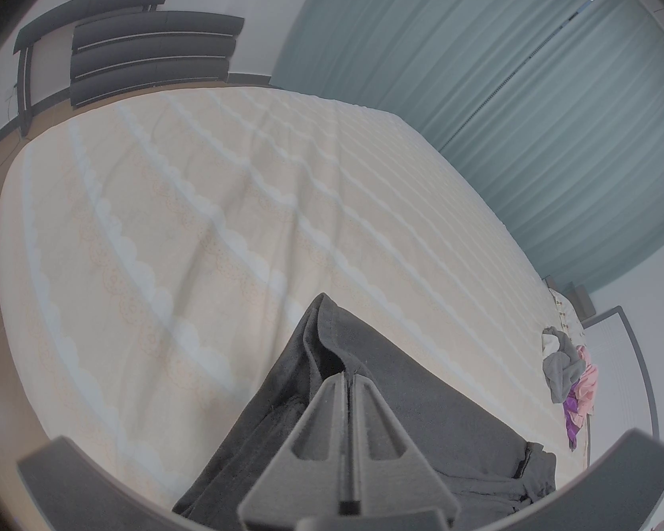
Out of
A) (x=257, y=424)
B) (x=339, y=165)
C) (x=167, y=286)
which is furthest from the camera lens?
(x=339, y=165)

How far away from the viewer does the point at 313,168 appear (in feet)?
0.940

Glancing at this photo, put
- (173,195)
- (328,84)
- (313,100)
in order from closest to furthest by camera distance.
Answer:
1. (173,195)
2. (313,100)
3. (328,84)

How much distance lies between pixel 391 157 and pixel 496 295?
42.2cm

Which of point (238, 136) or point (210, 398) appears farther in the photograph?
point (238, 136)

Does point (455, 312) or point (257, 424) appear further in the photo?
point (455, 312)

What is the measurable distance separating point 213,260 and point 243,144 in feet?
0.628

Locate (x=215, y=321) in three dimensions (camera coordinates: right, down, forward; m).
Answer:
(-0.083, 0.039, 0.134)

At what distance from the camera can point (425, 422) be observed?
0.153m

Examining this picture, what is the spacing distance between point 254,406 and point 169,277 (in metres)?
0.108

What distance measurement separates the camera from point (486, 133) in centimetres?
96.5

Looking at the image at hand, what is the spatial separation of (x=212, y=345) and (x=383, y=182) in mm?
371

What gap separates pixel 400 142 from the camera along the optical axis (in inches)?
25.29

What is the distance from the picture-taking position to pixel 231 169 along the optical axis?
21.6 cm

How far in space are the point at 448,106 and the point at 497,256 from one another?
1.125 m

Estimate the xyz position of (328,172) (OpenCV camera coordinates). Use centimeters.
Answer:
(-0.6, -14.1, 29.9)

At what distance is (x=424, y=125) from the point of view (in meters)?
1.162

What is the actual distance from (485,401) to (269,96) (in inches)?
27.41

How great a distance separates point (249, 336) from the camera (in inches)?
5.49

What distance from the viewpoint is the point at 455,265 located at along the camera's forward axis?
34.3 cm

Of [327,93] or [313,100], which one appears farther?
[327,93]

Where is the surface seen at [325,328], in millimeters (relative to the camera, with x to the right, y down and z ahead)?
(-6, 50, 158)

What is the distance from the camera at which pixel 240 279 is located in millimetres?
158
